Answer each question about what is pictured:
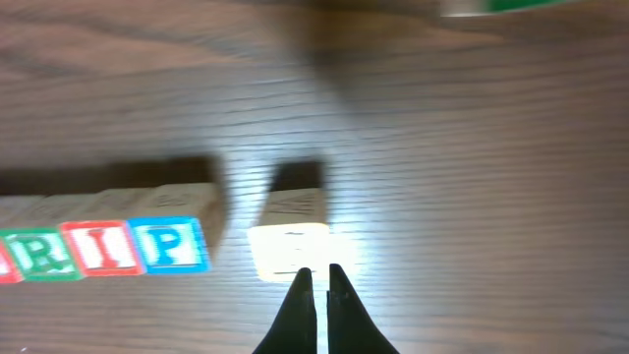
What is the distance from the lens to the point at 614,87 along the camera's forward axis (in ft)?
0.42

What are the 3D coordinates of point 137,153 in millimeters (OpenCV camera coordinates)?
(-83, -10, 151)

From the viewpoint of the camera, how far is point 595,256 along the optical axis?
0.17 m

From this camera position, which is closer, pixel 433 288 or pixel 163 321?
pixel 433 288

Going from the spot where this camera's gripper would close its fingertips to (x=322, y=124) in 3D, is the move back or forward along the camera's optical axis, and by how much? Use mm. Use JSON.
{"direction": "forward", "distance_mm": 47}

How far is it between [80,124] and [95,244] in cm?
5.6

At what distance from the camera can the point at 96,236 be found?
5.34 inches

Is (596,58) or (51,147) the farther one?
(51,147)

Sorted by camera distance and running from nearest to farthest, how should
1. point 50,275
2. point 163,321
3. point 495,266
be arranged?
point 50,275 < point 495,266 < point 163,321

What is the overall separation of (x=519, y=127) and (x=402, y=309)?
0.12 m

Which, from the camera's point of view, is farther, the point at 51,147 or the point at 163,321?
the point at 163,321

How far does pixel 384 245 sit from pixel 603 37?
12.5cm

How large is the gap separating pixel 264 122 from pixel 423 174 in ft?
0.25

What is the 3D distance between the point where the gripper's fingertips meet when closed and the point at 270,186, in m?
0.07

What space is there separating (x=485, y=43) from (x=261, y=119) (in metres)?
0.10

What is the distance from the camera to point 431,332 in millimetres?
194

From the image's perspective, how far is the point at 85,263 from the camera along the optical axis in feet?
0.47

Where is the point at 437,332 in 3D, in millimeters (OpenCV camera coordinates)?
(78, 96, 194)

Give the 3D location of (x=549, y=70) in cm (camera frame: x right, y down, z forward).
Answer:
(9.7, -4.3, 12.8)

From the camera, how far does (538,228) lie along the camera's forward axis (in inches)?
6.29

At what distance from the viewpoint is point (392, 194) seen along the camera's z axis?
0.508ft

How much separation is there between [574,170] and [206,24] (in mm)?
174

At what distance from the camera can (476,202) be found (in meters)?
0.15

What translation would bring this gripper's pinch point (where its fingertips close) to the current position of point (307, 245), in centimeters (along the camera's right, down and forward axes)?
(-0.2, -0.6, 3.5)

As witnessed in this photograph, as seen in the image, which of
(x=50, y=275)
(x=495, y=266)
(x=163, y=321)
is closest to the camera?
(x=50, y=275)

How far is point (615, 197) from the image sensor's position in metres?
0.15

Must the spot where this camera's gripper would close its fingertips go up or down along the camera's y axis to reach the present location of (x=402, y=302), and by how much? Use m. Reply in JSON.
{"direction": "down", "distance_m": 0.039}
